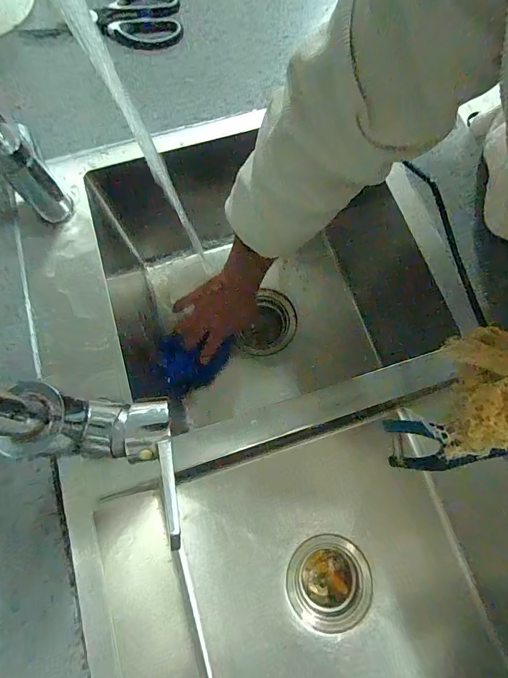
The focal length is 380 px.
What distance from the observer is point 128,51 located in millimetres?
448

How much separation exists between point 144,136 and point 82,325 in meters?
0.179

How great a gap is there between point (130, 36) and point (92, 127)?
0.133m

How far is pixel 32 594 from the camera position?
301mm

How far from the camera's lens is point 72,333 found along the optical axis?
1.194 feet

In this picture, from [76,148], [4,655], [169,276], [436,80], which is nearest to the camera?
[436,80]

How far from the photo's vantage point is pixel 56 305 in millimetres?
374

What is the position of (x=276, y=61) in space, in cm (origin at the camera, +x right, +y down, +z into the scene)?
(2.9, -33.5, 45.2)

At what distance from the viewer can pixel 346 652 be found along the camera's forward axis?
463 millimetres

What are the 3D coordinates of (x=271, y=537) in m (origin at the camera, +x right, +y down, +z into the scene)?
(0.024, 0.261, 0.494)

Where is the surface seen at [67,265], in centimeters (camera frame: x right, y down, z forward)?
(-18.6, -7.3, 38.2)

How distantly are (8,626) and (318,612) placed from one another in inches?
13.59

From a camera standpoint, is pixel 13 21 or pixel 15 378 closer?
pixel 15 378

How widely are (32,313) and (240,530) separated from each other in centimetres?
36.2

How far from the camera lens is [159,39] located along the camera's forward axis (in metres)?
0.459

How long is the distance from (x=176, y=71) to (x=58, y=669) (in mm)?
589

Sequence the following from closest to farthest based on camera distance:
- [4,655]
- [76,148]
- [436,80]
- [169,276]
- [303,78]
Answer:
[436,80], [303,78], [4,655], [76,148], [169,276]

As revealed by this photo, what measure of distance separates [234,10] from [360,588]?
0.760 meters

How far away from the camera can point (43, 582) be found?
30.3 centimetres

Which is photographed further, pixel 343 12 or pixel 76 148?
pixel 76 148

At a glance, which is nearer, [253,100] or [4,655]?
[4,655]

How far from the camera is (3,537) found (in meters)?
0.308

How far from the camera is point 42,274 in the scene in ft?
1.249
